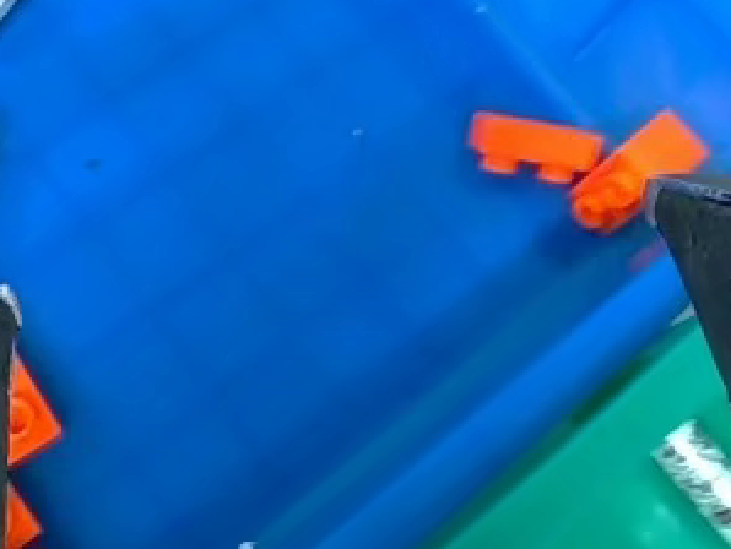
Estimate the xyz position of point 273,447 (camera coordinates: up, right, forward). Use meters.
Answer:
(-0.040, -0.021, 0.224)

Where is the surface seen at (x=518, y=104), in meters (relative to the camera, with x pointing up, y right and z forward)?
(0.046, 0.041, 0.267)

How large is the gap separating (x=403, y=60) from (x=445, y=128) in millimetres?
22

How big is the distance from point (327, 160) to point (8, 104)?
0.267ft

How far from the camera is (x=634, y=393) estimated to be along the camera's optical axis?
18.1cm

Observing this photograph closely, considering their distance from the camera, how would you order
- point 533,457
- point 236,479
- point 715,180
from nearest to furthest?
1. point 715,180
2. point 533,457
3. point 236,479

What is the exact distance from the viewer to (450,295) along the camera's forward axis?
9.79 inches

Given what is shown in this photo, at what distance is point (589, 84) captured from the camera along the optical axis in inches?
10.14

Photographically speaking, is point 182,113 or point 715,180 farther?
point 182,113

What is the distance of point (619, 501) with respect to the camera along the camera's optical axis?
237 mm

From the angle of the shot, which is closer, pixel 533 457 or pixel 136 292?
pixel 533 457

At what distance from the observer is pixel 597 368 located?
19.3 cm

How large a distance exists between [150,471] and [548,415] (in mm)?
88

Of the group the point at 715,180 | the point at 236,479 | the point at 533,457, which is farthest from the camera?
the point at 236,479

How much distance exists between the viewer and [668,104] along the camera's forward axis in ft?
0.79

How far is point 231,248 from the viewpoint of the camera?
235 millimetres

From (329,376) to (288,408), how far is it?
13 mm

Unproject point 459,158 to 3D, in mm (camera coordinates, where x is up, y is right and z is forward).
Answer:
(31, 25, 261)

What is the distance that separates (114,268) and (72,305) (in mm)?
13

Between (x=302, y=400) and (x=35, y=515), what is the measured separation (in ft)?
0.21

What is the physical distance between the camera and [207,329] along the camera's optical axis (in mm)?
228

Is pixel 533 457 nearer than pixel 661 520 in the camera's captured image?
Yes

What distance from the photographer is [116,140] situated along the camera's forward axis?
23.4 centimetres
